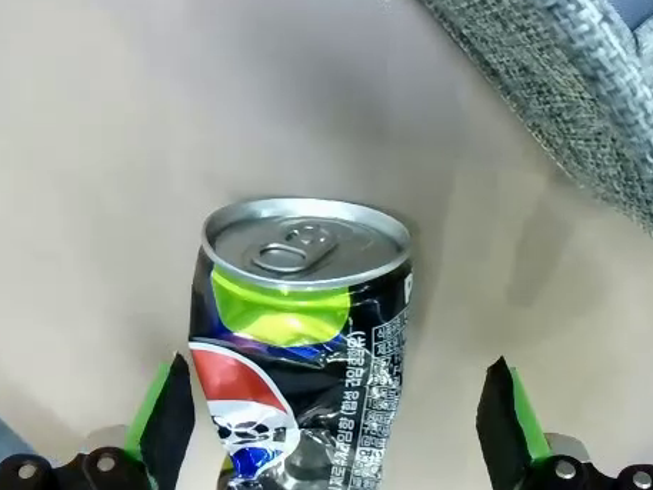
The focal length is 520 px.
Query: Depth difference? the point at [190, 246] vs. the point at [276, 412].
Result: 1.4 inches
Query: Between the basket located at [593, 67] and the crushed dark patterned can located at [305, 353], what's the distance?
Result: 3.2 inches
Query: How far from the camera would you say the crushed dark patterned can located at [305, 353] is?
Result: 4.4 inches
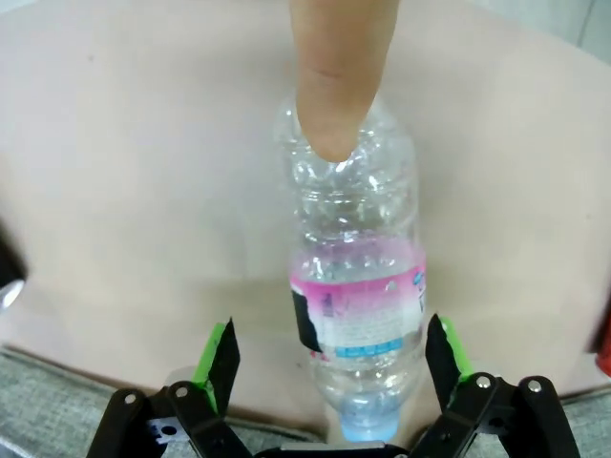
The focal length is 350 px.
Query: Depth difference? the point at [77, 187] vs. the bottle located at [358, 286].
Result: 1.7 inches
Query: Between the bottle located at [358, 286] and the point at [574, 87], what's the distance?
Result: 6.4 inches
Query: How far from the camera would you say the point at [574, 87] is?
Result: 5.4 inches
